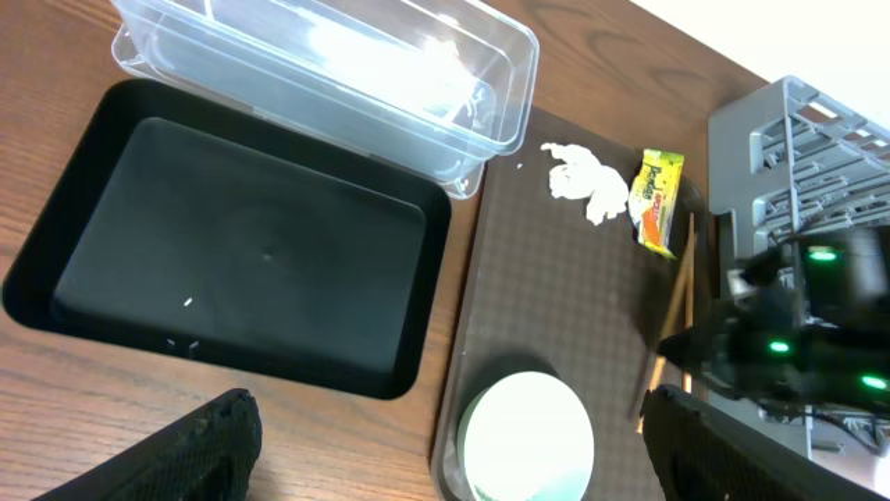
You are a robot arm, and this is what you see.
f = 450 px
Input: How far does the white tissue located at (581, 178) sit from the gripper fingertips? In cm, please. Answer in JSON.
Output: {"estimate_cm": 44.0}
